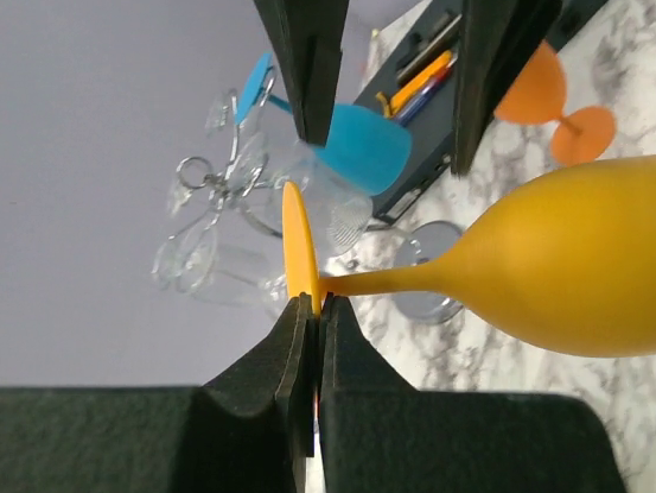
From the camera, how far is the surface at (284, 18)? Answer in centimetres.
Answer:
18.4 cm.
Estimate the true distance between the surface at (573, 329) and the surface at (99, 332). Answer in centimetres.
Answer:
65.5 cm.
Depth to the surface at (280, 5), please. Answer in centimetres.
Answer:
18.1 cm.
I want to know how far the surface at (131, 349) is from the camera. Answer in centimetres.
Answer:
68.2 cm.
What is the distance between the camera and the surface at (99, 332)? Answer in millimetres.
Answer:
661 mm.
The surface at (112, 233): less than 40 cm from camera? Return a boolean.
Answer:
False
